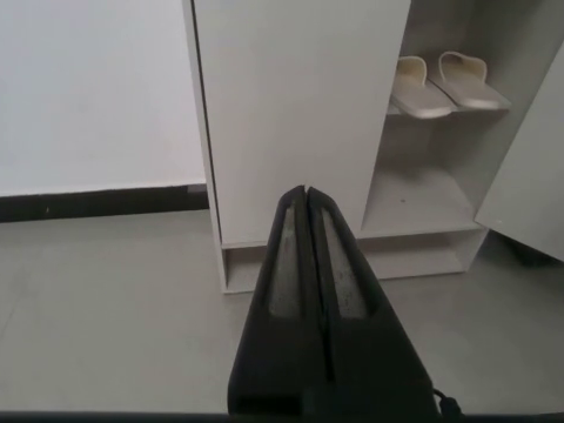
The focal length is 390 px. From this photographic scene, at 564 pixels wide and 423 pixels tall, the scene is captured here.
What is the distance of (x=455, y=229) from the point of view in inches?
26.41

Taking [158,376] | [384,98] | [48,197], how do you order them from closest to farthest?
1. [384,98]
2. [158,376]
3. [48,197]

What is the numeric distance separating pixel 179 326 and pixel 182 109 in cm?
39.1

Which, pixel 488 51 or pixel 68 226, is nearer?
pixel 488 51

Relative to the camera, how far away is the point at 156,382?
0.590 m

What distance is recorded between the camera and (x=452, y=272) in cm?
74.5

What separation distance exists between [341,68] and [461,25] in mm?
403

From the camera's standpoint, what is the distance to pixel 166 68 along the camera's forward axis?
664 millimetres

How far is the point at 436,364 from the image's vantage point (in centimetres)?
61.9

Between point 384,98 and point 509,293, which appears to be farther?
point 509,293

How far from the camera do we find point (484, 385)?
600mm

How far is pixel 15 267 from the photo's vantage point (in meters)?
0.734

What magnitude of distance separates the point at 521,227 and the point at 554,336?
7.97 inches

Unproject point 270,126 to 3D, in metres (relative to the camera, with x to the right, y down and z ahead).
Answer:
(-0.015, -0.104, 0.472)

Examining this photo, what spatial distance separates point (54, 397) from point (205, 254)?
13.25 inches

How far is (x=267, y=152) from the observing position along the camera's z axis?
0.495 metres

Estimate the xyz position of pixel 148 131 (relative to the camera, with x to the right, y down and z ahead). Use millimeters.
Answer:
(-257, -154, 734)

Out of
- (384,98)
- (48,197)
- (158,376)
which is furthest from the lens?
(48,197)

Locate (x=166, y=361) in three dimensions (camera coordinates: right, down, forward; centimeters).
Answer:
(-18.7, 24.1, 61.2)

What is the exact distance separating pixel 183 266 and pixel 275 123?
39.1cm

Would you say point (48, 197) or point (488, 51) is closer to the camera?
point (488, 51)

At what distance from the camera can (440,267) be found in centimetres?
73.7

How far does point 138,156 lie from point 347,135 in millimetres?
457
